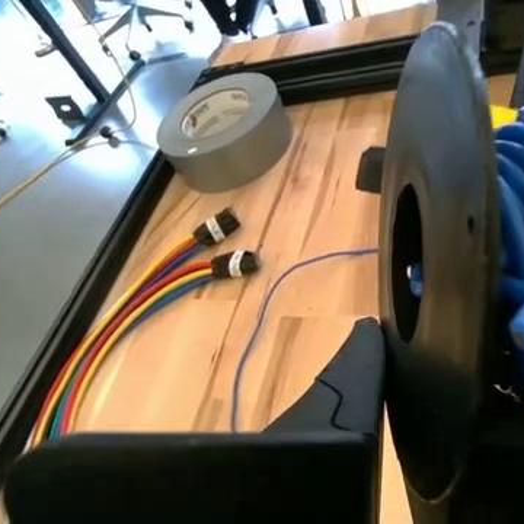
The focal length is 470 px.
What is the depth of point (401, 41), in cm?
51.8
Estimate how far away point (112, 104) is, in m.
2.732
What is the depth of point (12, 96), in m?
3.287
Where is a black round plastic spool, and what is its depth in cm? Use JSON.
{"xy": [438, 233], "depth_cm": 7.2}
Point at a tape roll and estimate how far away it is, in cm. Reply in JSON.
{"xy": [226, 130], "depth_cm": 46.3}
